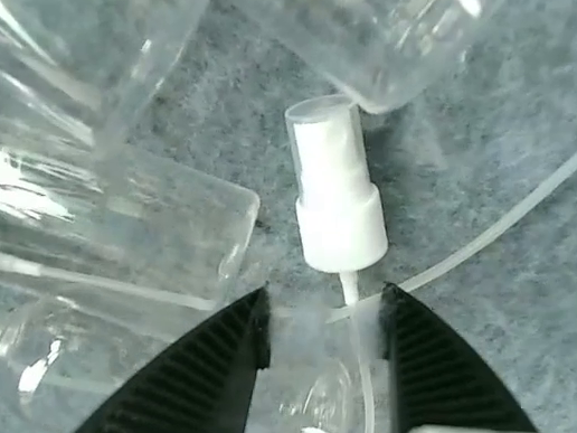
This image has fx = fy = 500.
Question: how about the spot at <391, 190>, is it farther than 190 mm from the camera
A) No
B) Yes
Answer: A)

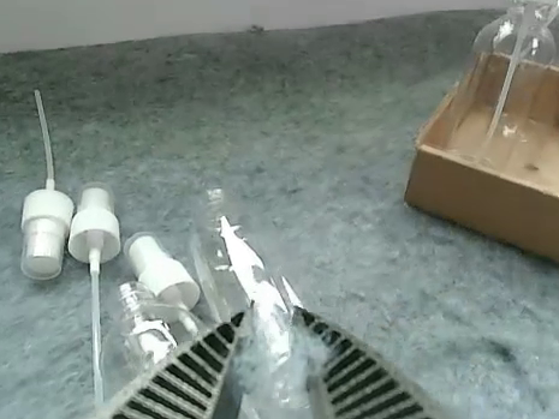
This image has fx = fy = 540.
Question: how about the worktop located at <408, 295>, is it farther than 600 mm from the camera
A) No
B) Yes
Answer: A)

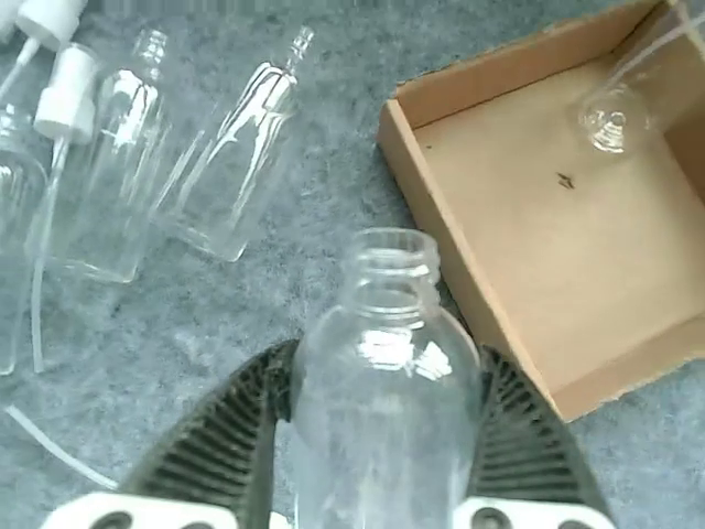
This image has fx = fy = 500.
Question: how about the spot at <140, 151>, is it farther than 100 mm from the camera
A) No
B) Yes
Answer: B)

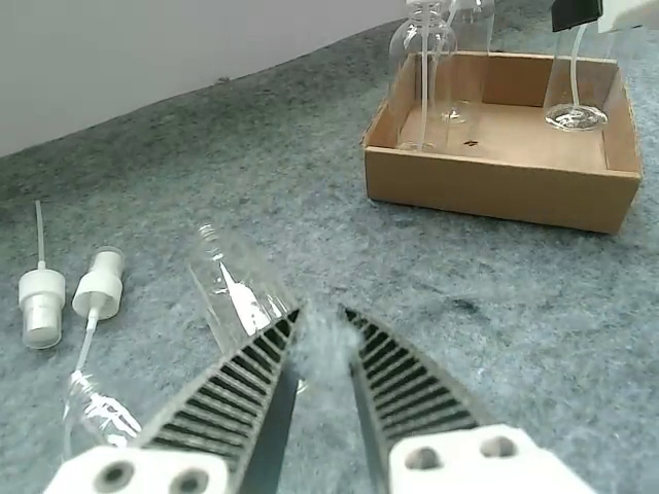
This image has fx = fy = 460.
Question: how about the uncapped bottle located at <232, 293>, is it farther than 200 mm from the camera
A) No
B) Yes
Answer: B)

